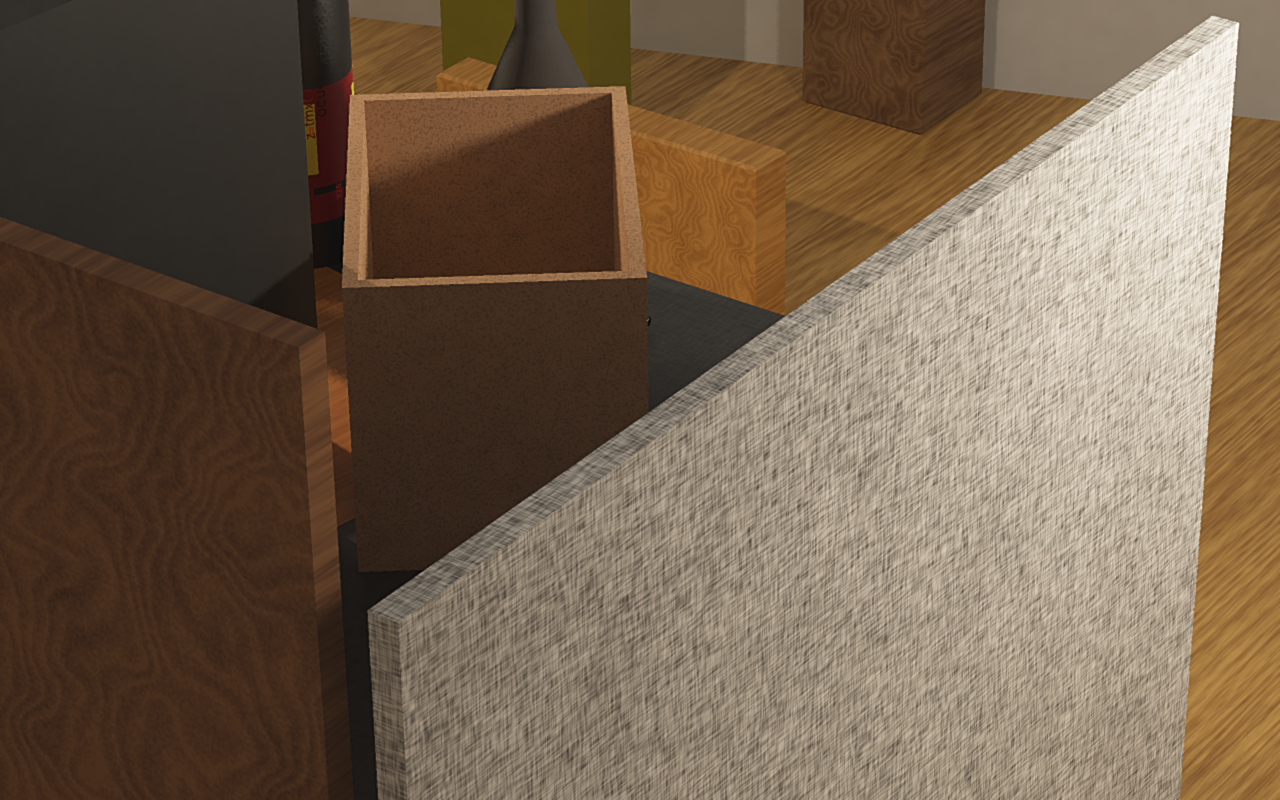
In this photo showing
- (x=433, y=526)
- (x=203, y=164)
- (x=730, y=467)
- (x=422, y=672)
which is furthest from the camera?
(x=433, y=526)

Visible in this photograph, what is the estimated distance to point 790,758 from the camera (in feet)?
7.35

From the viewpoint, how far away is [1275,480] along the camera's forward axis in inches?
160.66

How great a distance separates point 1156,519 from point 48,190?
84.6cm

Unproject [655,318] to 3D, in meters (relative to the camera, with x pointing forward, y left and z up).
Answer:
(2.814, -0.012, 0.063)

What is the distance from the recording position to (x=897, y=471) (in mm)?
2249

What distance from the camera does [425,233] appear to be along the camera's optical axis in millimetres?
2699

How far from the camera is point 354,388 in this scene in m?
2.43

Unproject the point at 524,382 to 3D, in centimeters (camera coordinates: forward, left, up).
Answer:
(243.3, 7.7, 1.2)

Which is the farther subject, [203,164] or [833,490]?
[203,164]

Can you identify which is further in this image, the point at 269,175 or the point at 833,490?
the point at 269,175

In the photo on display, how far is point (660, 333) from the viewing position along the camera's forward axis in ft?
9.16

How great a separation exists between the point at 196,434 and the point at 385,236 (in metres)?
0.84

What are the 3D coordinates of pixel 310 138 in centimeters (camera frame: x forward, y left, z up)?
(283.5, 25.6, 20.3)

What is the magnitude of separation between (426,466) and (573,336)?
139 millimetres

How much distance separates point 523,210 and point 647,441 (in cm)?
72.1

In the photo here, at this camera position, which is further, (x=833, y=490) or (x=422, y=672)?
(x=833, y=490)

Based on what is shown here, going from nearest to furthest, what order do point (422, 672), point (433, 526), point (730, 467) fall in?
point (422, 672) < point (730, 467) < point (433, 526)

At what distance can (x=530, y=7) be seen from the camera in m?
2.69

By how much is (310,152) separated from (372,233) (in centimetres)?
17.1

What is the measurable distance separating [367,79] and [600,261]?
2.37 metres

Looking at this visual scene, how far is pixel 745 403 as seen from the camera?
2.07 metres

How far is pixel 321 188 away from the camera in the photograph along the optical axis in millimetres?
2859
